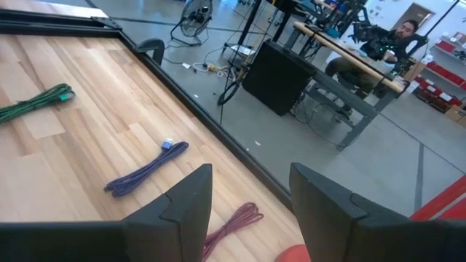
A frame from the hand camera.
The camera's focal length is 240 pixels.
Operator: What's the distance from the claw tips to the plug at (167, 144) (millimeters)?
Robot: 357 millimeters.
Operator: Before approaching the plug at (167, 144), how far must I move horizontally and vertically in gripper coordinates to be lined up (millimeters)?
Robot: Left 129 millimeters, down 120 millimeters.
